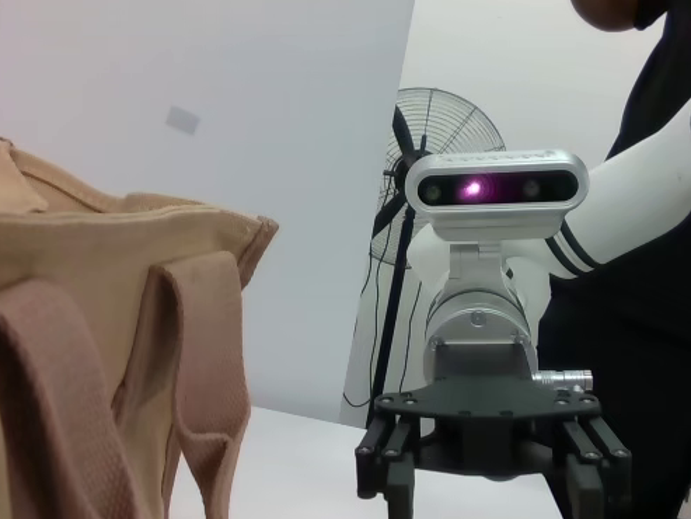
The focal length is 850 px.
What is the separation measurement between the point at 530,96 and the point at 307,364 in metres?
1.495

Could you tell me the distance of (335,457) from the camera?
738 mm

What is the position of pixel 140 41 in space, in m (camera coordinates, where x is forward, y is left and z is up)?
(0.815, 0.194, 0.207)

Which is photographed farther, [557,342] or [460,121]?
[460,121]

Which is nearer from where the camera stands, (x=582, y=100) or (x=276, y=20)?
(x=276, y=20)

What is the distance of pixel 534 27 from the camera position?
2.132 metres

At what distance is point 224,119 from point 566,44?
1.525 meters

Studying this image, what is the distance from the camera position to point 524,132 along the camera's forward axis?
215.9 centimetres

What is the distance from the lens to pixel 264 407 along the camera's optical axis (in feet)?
2.787

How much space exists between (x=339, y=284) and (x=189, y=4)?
299 millimetres

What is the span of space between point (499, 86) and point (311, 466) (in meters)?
1.620

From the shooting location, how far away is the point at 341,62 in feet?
2.629

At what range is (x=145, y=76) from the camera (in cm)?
81.9

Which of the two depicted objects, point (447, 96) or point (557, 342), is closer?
point (557, 342)

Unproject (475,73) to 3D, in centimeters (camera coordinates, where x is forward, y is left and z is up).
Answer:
(215.7, -32.8, 46.9)

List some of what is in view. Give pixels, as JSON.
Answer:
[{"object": "standing fan", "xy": [443, 142]}, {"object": "bag", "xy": [44, 382]}]

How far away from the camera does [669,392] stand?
0.869 metres

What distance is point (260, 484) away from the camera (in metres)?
0.658
